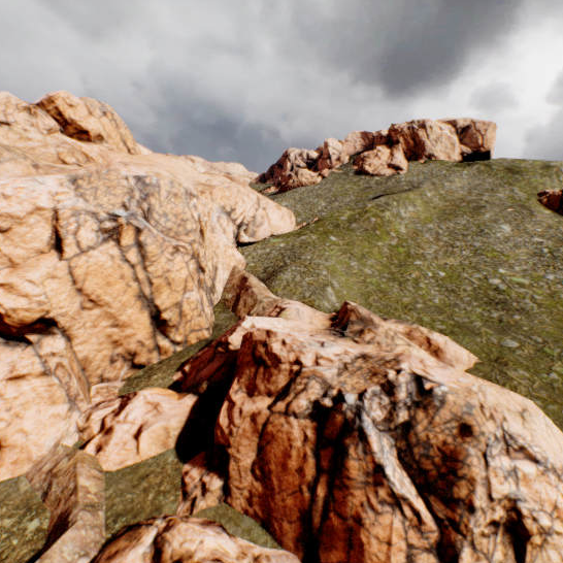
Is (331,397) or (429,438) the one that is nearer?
(429,438)

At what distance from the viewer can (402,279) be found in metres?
40.4

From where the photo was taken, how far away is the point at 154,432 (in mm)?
19320

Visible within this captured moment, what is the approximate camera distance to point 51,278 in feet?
66.1

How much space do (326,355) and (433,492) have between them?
740 centimetres

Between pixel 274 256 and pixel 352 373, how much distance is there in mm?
26981

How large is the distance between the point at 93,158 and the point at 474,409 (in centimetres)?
4167

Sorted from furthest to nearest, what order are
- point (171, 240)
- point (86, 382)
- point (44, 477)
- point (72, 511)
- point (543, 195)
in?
point (543, 195) → point (171, 240) → point (86, 382) → point (44, 477) → point (72, 511)

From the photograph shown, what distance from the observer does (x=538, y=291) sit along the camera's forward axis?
36073mm

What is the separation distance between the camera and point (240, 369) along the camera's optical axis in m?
20.0

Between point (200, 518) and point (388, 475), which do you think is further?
point (200, 518)

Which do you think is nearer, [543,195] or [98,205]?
[98,205]

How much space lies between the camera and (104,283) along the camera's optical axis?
22.5 m

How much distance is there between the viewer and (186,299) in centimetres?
2793

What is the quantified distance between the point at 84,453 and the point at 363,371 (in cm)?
1551

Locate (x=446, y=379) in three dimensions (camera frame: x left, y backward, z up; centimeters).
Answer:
(-782, -1579, -463)

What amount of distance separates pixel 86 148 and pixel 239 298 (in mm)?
24950

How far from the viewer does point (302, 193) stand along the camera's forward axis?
78.6 m

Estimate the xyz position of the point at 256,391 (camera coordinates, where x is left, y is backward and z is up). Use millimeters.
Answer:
(1398, -18367, -6006)

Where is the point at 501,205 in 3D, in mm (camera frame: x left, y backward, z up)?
(-39669, -59064, 13748)

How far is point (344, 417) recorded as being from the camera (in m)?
14.5

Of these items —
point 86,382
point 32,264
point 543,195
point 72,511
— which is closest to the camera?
point 72,511

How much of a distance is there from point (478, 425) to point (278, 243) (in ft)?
115
